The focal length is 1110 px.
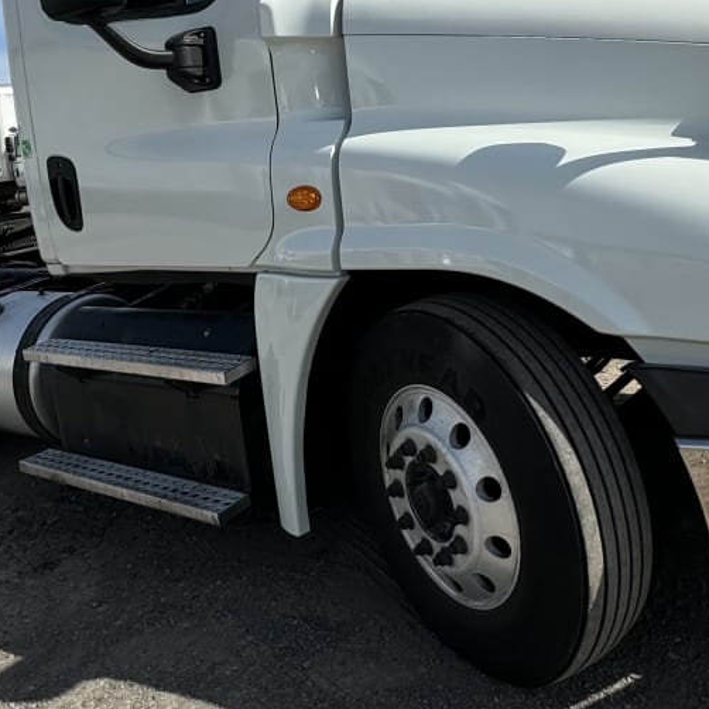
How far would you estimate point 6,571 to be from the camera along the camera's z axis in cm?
412

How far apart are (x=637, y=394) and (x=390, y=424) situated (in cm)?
78

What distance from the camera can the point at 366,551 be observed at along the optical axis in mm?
3830

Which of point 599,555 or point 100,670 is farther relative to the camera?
point 100,670

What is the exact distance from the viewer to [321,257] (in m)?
2.99

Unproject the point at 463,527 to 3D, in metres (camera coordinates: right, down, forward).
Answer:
(0.27, 0.42, 2.88)

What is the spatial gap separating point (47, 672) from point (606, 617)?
1.64 meters

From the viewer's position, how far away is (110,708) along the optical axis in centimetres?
312

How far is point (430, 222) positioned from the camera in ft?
9.02

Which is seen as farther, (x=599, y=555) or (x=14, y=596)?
(x=14, y=596)

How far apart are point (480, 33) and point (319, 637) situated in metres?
1.76

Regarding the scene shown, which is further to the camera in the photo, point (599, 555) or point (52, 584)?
point (52, 584)

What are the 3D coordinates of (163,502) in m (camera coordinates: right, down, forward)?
(-0.57, 0.42, 3.43)

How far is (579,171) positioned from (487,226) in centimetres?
27

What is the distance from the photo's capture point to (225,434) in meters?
3.36

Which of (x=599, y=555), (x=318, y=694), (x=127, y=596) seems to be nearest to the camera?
(x=599, y=555)

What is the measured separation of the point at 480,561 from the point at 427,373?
483 millimetres

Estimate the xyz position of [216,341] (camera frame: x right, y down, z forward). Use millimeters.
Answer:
(-418, -50, 3422)

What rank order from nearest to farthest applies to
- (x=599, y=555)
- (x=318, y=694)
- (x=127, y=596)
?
(x=599, y=555) → (x=318, y=694) → (x=127, y=596)

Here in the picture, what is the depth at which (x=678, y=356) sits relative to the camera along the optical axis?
7.96 feet

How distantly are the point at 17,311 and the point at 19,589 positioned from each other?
1.12 meters

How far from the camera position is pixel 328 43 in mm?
2998

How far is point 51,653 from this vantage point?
3471 mm
